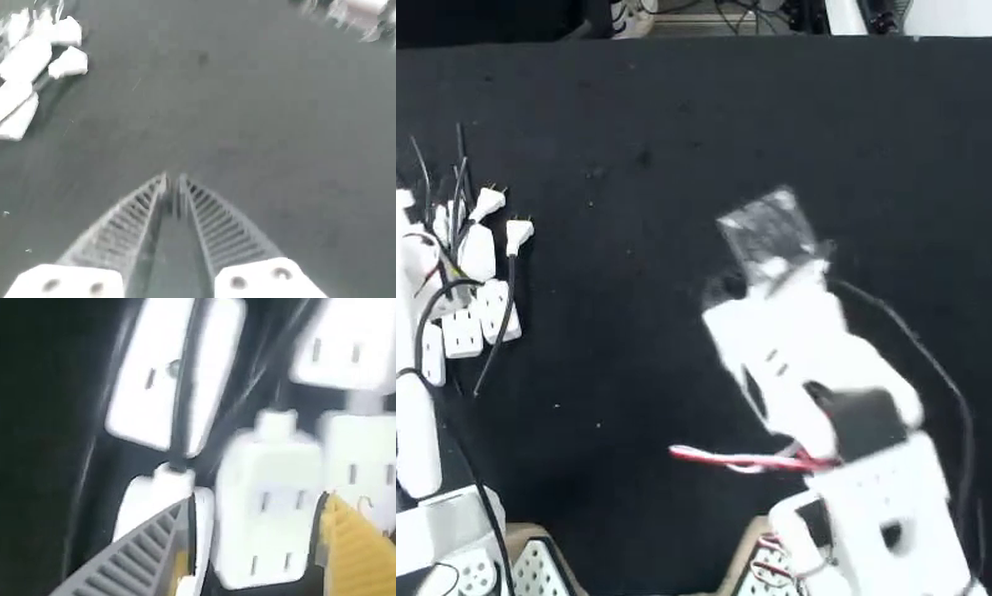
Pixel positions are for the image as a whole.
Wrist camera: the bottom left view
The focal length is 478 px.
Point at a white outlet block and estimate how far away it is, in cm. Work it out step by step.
Pixel: (270, 517)
Endpoints: (264, 584), (272, 409)
Span in the image = sqrt((272 - 264)**2 + (584 - 409)**2) = 175 px
Physical span ~ 5.2 cm
Depth = focal length * physical span / span in the image = 478 * 5.2 / 175 = 14.2 cm
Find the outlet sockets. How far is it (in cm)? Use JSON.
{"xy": [359, 316], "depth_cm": 13.9}
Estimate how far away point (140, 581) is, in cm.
9.8
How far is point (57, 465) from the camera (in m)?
0.168
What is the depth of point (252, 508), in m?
0.138
